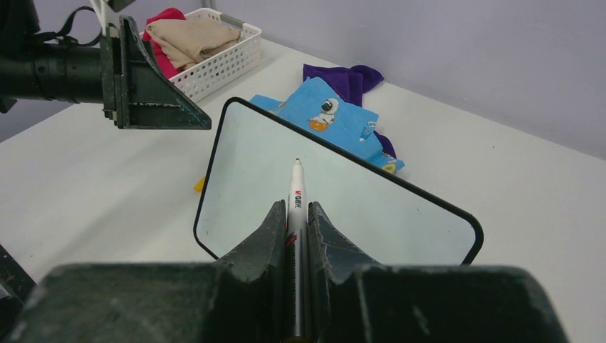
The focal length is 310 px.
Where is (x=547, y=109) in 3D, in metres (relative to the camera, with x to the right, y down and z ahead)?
(0.461, -0.118, 0.575)

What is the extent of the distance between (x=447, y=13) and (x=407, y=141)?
0.805 feet

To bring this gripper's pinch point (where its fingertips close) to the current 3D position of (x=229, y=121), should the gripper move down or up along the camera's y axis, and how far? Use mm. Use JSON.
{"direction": "up", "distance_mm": 77}

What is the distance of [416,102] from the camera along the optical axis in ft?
2.174

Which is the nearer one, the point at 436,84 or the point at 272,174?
the point at 272,174

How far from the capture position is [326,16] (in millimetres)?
707

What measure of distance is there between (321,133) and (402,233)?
0.308 m

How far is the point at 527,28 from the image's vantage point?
515 mm

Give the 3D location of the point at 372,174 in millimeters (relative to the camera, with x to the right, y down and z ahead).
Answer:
(65, 1, 284)

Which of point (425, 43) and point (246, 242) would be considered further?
point (425, 43)

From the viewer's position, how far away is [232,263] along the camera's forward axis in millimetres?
76

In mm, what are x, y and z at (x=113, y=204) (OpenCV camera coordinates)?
(-300, 50, 489)

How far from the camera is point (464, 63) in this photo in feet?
1.989

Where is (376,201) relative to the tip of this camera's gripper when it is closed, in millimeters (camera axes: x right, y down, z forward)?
(71, 10, 137)

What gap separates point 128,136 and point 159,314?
2.122ft

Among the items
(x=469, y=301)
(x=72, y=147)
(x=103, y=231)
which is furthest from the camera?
(x=72, y=147)

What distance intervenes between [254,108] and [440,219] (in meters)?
0.219

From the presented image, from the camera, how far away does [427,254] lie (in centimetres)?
26.7

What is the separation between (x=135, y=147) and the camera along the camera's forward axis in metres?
0.571

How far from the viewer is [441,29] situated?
59.0 centimetres

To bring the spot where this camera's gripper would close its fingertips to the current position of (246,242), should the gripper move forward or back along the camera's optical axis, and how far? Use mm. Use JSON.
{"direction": "back", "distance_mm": 56}

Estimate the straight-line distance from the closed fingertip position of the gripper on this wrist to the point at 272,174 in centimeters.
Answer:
20.1

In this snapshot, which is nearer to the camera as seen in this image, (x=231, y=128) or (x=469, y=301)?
(x=469, y=301)

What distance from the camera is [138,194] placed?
50.0cm

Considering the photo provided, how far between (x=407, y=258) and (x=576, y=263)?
32.9 cm

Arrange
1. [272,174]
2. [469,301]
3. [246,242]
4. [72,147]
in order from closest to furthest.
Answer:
[469,301]
[246,242]
[272,174]
[72,147]

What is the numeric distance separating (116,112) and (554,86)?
68.3 centimetres
